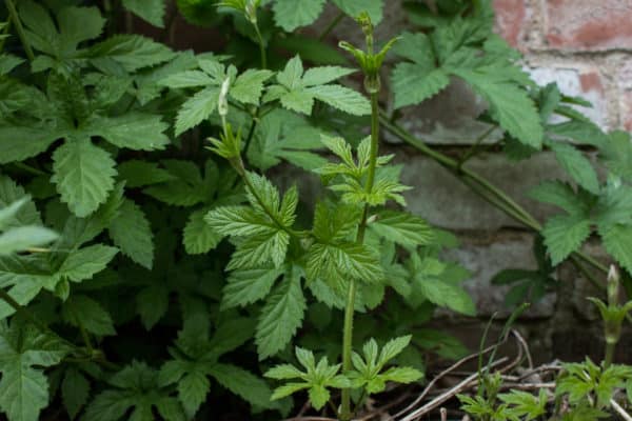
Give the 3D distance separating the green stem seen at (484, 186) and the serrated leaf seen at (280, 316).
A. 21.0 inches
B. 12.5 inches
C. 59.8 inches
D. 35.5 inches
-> B. 12.5 inches
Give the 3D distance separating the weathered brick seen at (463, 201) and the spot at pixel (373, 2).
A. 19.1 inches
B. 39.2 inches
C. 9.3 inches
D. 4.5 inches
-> C. 9.3 inches
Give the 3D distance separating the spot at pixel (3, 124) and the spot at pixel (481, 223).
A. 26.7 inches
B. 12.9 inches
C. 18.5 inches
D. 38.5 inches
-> C. 18.5 inches
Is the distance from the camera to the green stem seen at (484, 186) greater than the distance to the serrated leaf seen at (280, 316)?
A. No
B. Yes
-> B. Yes
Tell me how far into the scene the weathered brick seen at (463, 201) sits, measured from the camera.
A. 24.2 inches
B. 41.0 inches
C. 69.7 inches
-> B. 41.0 inches
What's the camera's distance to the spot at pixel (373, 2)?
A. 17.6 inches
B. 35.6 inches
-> B. 35.6 inches
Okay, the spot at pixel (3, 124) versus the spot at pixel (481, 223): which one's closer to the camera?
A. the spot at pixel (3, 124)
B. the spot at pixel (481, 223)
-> A. the spot at pixel (3, 124)
